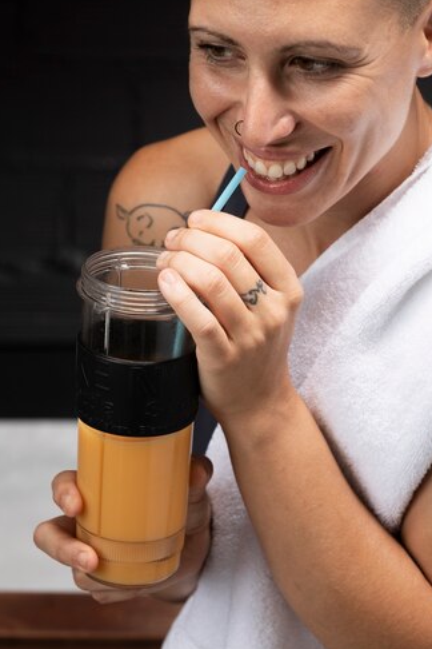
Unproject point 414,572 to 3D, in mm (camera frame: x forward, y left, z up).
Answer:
(994, -158, -197)

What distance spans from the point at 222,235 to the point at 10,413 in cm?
175

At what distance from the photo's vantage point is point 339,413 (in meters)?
1.03

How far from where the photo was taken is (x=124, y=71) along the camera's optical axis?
219 cm

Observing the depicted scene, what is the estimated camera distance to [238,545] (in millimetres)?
1161

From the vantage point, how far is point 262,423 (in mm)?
934

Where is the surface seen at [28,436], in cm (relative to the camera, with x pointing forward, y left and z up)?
(250, 37, -22)

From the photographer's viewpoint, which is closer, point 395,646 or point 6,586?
point 395,646

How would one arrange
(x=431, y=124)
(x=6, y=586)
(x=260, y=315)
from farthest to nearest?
(x=6, y=586)
(x=431, y=124)
(x=260, y=315)

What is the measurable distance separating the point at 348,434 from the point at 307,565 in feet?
0.38

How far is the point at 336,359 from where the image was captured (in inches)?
40.9

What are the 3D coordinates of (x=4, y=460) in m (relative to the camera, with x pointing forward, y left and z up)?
(2.44, 0.41, -0.26)

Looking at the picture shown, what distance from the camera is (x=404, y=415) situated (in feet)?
3.27

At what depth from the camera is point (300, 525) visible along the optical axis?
964 mm

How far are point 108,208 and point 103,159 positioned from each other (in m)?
0.90

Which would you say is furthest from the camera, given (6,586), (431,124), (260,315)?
(6,586)

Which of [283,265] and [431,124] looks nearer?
[283,265]

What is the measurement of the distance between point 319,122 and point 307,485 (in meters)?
0.27

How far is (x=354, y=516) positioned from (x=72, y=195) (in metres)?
1.42

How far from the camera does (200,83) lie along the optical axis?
0.99 meters

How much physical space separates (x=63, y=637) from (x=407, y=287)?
796 millimetres

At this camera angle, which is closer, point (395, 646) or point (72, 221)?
point (395, 646)

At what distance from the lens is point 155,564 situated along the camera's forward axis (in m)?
1.00
